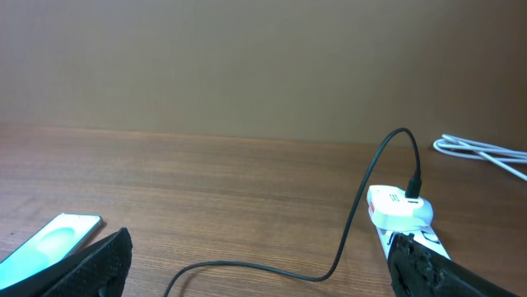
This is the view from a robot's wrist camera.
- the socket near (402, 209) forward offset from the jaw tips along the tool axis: 19.6 cm
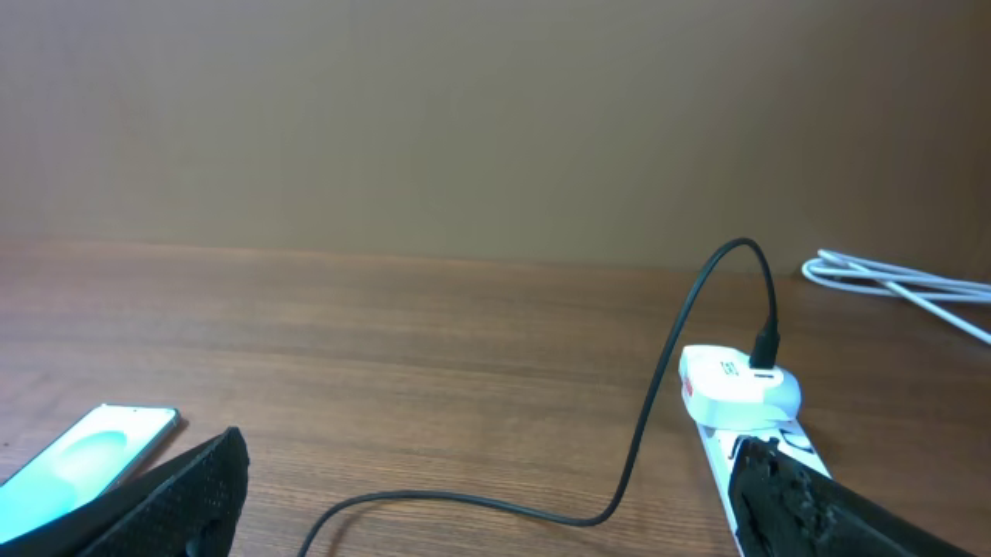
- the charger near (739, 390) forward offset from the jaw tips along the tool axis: 19.8 cm
